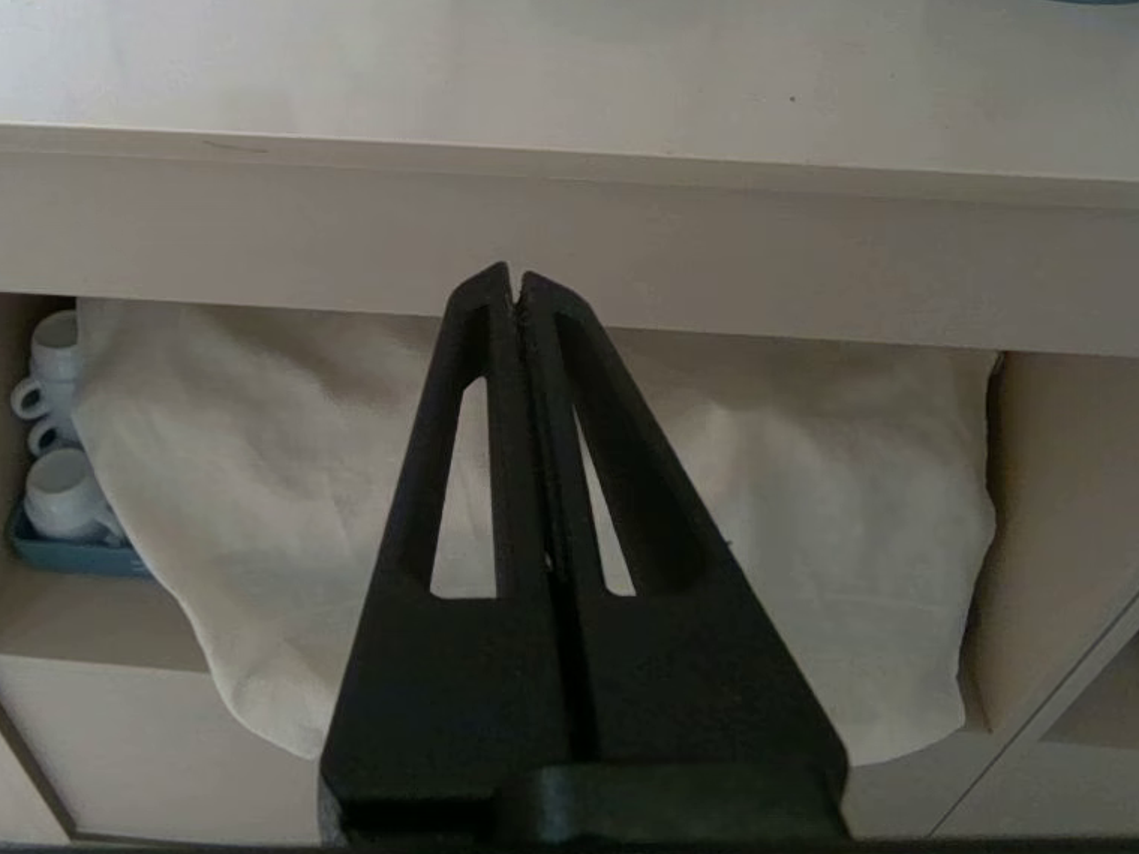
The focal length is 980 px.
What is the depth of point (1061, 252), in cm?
43.0
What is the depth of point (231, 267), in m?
0.482
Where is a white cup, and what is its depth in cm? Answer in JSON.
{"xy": [66, 507], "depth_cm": 80.2}
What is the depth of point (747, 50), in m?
0.488
